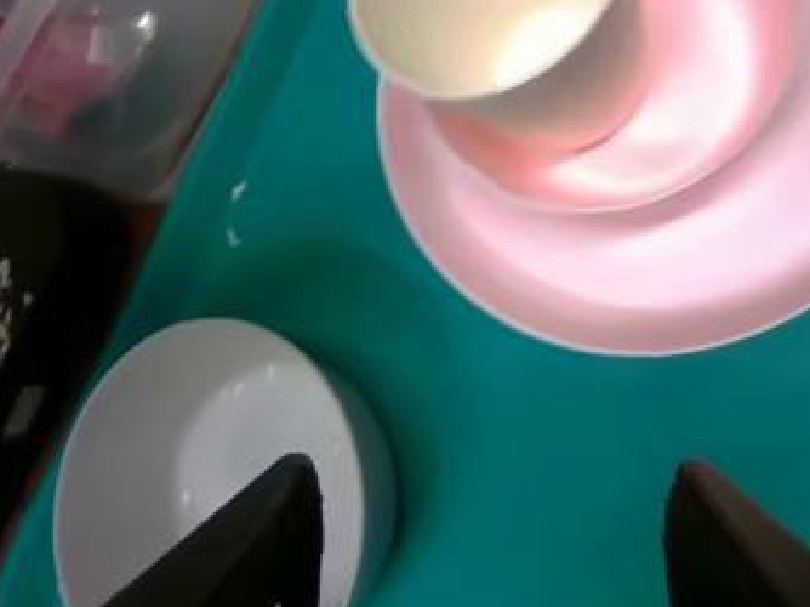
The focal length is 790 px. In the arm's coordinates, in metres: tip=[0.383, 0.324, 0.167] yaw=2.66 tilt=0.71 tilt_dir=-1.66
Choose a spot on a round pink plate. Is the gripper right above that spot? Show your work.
Round pink plate: at (660, 278)
Spot straight below the gripper: (657, 428)
Offset right in the image: about 0.004 m
Offset up in the image: about 0.047 m
Image right, in the arm's axes = (cos(yaw), sin(yaw)) = (cos(2.66), sin(2.66)) = (-0.886, 0.463)
Image up, in the arm's axes = (-sin(yaw), cos(yaw)) = (-0.463, -0.886)
Move = offset right * image right + offset up * image up = 0.004 * (-0.886, 0.463) + 0.047 * (-0.463, -0.886) = (-0.025, -0.040) m
New position = tip + move = (0.383, 0.324) + (-0.025, -0.040) = (0.358, 0.284) m
Distance to move = sqrt((-0.025)^2 + (-0.040)^2) = 0.047 m
Lined up (within 0.02 m)? 0.047 >= 0.02, so no
